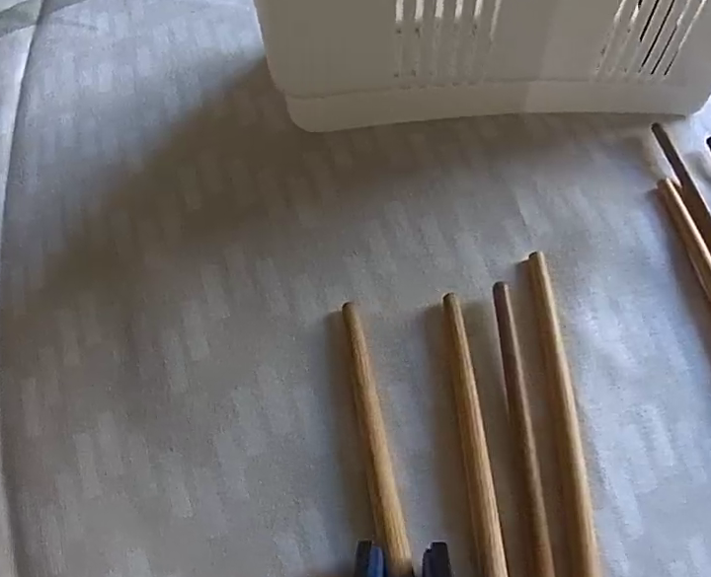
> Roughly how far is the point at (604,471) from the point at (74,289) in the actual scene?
around 144 mm
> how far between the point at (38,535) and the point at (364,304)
around 100 mm
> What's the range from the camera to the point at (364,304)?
around 147 mm
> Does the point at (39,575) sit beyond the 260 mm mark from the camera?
no
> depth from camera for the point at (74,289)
around 154 mm
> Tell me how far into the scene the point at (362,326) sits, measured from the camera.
around 144 mm
